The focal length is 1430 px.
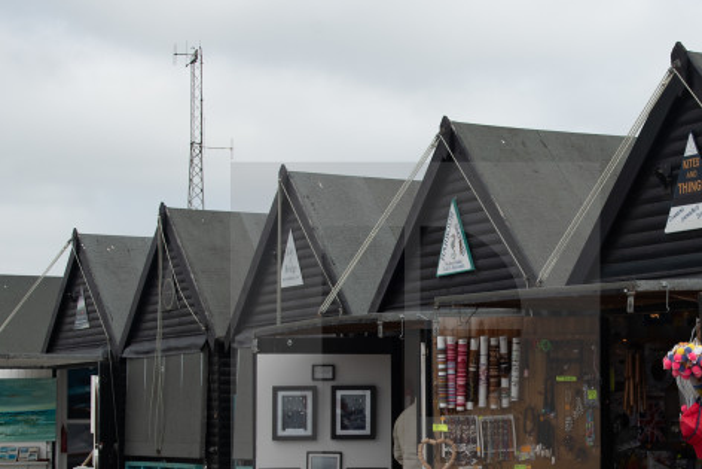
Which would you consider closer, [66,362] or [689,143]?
[689,143]

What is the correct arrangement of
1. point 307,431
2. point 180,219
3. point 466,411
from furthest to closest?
point 180,219
point 307,431
point 466,411

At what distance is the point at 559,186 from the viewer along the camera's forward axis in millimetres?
15170

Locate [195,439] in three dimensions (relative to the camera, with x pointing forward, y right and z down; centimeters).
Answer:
(1883, -205, 271)

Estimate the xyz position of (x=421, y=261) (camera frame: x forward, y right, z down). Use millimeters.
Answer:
(15766, 783, 298)

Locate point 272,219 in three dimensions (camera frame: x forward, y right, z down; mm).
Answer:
(18441, -998, -185)

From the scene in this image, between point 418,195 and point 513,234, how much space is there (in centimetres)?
182

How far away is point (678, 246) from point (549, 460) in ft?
7.17

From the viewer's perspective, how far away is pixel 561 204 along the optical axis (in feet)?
48.7

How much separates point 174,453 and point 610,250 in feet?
27.2

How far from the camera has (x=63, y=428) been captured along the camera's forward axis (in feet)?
78.7

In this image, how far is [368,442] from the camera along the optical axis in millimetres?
14753

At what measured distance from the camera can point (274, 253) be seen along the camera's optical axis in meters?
18.4

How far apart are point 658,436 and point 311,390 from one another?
3785 millimetres

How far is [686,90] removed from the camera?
40.2 feet

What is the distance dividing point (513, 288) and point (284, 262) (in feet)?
15.3

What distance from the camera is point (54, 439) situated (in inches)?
939

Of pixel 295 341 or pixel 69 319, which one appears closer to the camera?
pixel 295 341

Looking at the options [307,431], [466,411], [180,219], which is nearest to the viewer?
[466,411]

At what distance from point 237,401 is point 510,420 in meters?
5.57

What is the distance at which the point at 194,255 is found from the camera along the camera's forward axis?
65.0 ft

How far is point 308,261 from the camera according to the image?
1756 cm

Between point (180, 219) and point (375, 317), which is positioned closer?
point (375, 317)
